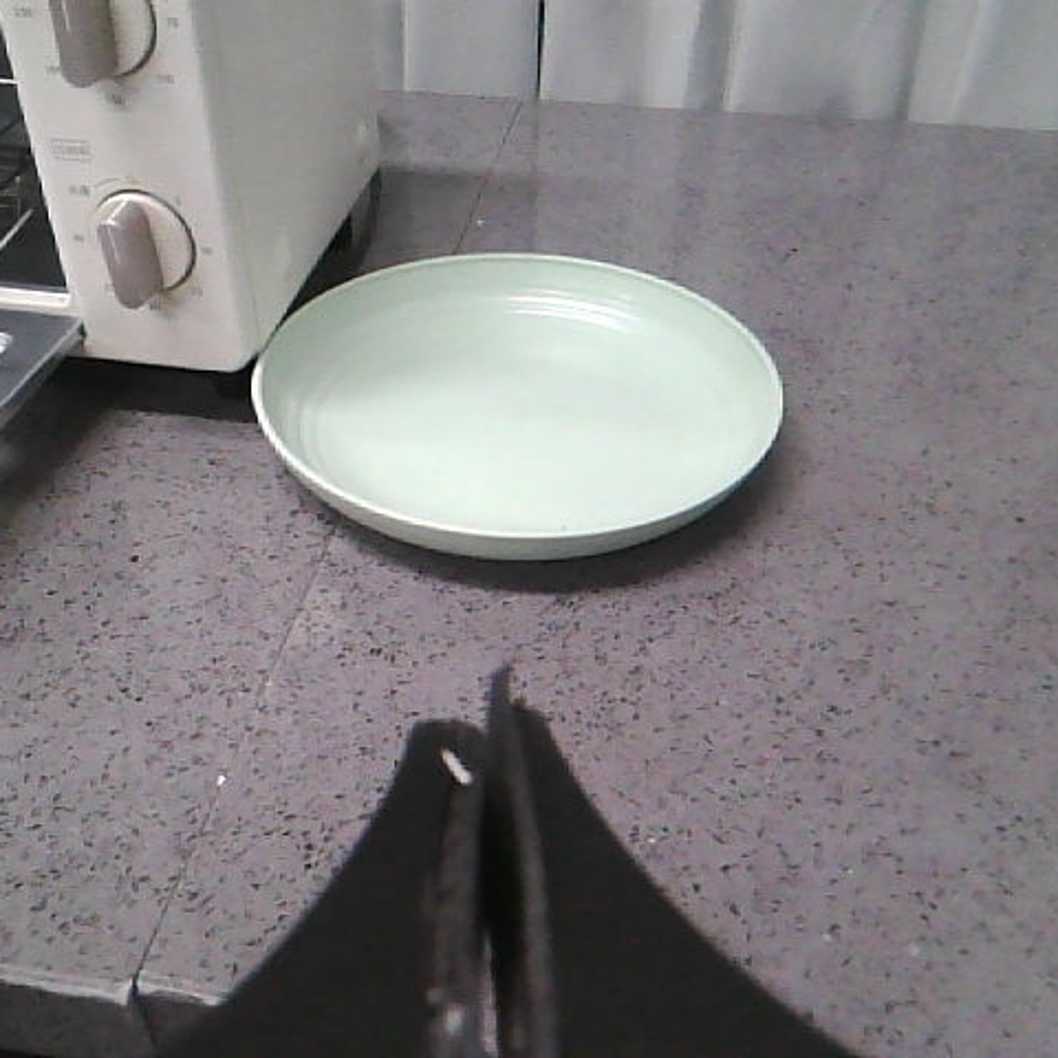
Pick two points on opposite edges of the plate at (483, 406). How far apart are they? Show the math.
Actual span ≈ 18.8 cm
Edge pixels: (256, 406), (781, 406)
Span in the image = 781 − 256 = 525 px
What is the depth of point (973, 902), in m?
0.27
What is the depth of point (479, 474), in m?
0.40
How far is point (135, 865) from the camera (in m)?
0.27
